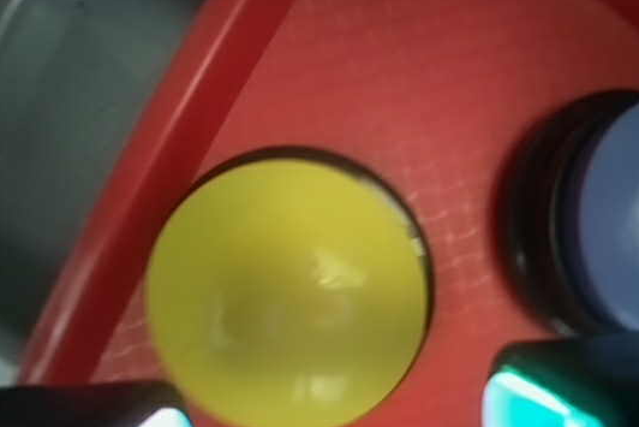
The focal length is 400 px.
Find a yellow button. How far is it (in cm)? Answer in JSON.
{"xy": [288, 295], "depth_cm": 9.9}
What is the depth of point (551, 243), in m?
0.108
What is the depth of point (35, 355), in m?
0.117
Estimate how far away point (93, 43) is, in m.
0.126
